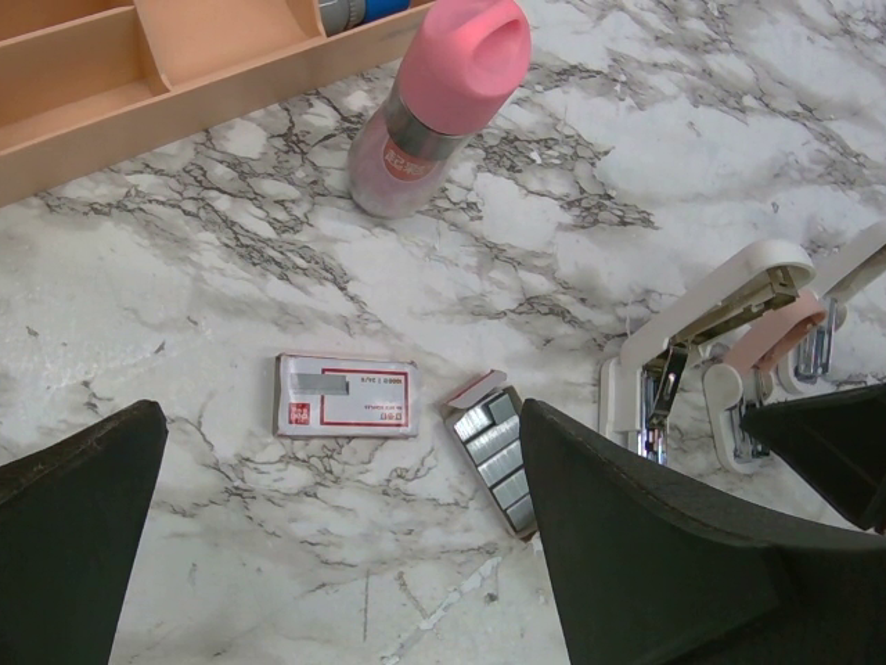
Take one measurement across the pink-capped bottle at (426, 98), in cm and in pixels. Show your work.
Physical size ≈ 3.7 cm
Opposite edges: (396, 81), (480, 129)
Size in the image = sqrt((480 - 396)^2 + (129 - 81)^2) = 97 px
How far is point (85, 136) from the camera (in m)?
0.258
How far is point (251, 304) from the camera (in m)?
0.297
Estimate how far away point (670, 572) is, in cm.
7.7
